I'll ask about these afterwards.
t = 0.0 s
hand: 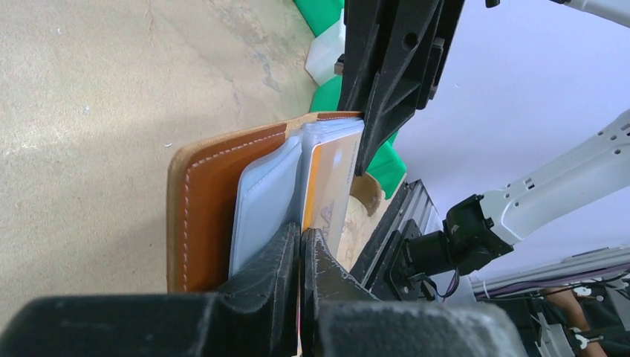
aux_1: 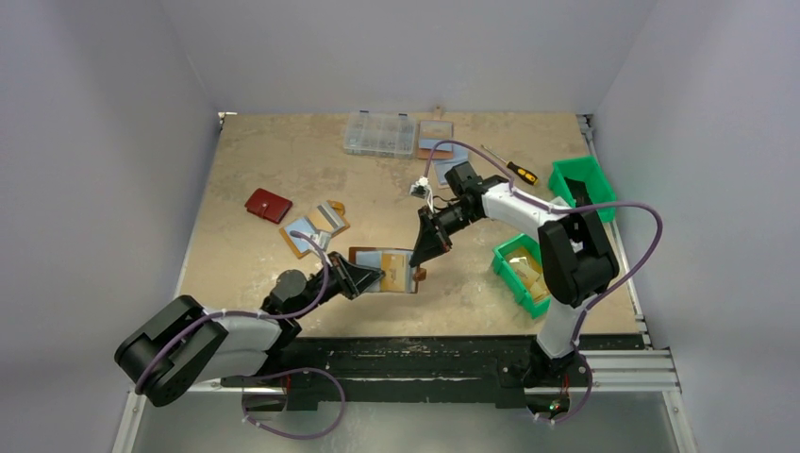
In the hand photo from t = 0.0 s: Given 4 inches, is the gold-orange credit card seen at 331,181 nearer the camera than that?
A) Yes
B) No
B
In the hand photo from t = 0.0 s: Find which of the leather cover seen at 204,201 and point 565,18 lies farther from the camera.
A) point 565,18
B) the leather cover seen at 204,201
A
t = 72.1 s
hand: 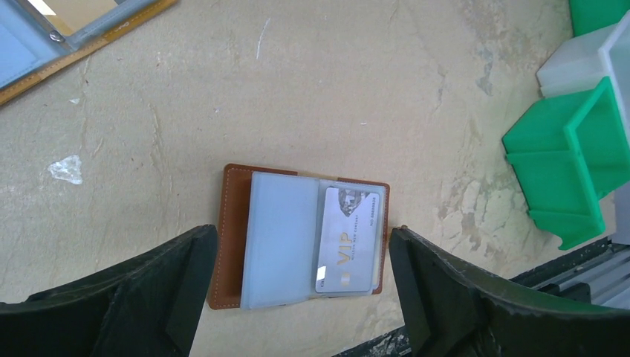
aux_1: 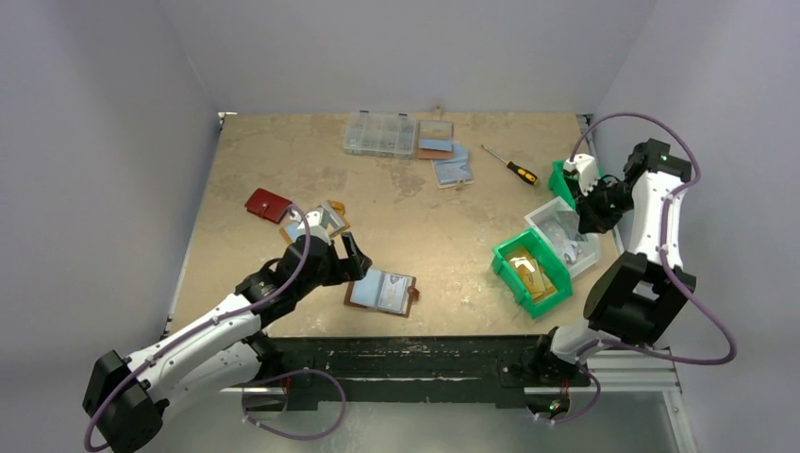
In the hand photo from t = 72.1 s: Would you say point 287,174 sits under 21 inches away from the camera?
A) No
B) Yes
B
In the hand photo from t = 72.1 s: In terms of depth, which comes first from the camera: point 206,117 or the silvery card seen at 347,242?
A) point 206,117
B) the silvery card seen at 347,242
A
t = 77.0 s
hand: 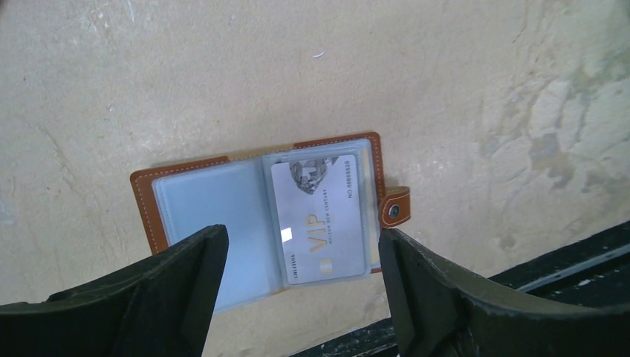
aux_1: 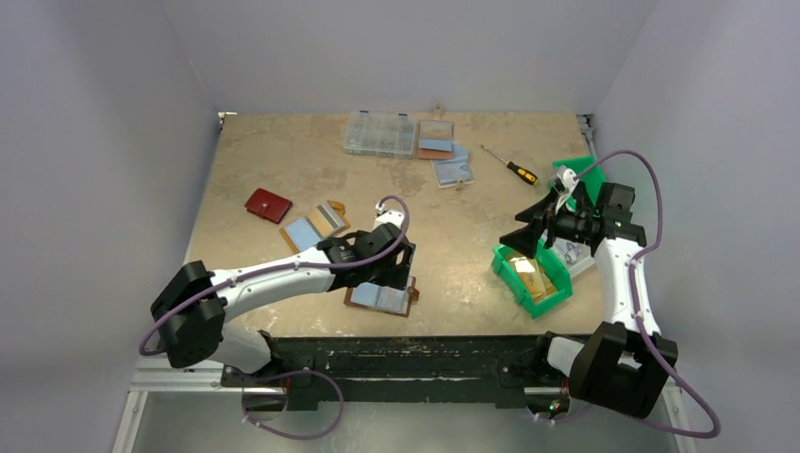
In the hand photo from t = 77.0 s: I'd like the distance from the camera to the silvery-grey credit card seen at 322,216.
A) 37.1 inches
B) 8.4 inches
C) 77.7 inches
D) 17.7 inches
B
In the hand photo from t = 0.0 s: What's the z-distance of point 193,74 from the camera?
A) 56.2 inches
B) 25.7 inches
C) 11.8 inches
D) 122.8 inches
C
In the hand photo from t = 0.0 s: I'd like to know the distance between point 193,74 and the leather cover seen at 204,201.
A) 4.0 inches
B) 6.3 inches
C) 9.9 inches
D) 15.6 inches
C
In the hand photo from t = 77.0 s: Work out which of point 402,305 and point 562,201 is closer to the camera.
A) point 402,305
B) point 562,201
A
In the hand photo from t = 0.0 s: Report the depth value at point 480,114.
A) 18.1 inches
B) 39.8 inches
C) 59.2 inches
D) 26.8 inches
D
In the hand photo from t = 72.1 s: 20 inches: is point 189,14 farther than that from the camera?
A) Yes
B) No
B
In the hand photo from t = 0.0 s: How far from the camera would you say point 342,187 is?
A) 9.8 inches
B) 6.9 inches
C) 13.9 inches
B
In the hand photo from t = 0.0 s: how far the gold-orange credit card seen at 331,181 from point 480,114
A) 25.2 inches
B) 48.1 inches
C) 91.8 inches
A
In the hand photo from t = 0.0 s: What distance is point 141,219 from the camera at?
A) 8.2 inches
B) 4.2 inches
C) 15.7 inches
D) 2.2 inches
A
